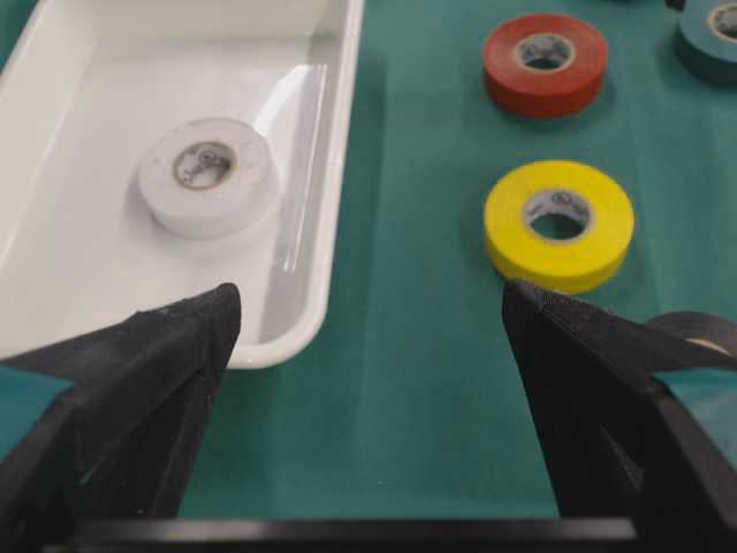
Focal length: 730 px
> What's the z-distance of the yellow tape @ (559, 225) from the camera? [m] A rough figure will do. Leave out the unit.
0.39
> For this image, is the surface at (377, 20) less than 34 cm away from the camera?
no
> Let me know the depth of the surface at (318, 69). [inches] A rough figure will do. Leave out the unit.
19
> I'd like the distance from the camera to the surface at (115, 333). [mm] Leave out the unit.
124
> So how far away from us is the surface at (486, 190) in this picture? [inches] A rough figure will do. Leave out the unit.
16
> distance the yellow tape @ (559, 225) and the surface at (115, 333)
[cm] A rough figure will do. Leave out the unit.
31
